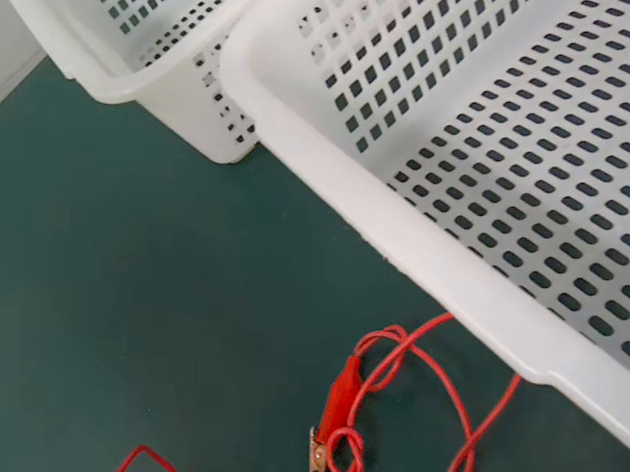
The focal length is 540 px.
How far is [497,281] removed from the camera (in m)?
0.159

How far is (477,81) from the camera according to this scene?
333 mm

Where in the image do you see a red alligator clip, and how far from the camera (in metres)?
(338, 399), 0.251 metres

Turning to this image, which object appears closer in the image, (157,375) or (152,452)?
(152,452)

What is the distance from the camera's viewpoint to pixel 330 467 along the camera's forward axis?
0.786 ft

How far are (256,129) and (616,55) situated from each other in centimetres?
20.9

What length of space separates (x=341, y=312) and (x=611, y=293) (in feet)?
0.403

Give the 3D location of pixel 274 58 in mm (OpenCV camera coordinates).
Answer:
(-20, -75, 262)

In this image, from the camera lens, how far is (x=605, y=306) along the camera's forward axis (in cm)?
24.4

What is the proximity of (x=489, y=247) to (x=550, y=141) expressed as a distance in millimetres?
65

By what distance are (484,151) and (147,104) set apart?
0.181m

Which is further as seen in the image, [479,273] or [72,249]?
[72,249]

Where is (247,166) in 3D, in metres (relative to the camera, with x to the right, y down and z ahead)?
(-0.047, -0.042, 0.372)

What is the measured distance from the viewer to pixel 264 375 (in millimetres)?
281

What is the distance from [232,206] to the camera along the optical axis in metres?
0.355

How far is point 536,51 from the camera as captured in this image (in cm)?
33.5

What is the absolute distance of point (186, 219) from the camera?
0.364 metres
